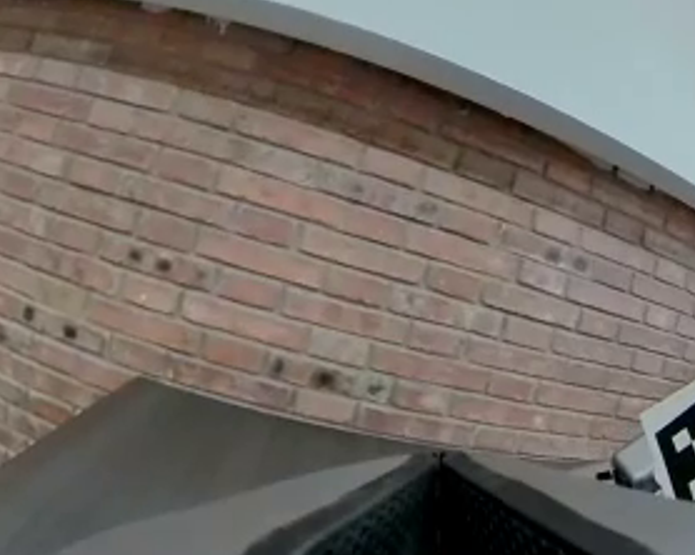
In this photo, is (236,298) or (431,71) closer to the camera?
(431,71)

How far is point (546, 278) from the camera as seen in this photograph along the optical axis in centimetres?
68.1

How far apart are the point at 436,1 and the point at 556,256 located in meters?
0.528

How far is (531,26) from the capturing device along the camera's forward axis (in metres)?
0.512

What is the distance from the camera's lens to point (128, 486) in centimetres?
39.7

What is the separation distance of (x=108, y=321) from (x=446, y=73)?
2.436 ft

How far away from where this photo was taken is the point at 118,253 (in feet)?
2.197

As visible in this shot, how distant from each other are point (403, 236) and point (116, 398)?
557mm

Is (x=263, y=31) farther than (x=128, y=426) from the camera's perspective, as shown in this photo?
Yes

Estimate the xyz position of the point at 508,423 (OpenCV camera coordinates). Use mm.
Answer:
(321, 308, 696)

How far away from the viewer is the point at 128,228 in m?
0.667

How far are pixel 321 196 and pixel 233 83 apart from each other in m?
0.267

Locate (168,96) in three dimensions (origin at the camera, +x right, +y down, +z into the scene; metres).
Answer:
(-0.341, -0.327, 0.652)

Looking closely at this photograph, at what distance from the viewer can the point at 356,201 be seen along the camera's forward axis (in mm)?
670

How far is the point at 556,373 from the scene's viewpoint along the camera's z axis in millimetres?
691

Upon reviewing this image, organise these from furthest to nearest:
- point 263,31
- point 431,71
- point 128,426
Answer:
point 263,31 → point 431,71 → point 128,426

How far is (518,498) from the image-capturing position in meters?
0.074

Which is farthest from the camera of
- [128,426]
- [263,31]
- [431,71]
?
[263,31]

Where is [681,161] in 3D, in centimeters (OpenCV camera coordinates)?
(63.6, -23.1, 52.8)

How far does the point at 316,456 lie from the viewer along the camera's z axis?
584 mm

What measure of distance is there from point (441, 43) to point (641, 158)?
1.413 ft

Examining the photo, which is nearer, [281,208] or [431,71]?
[431,71]

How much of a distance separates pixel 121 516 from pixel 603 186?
0.960m
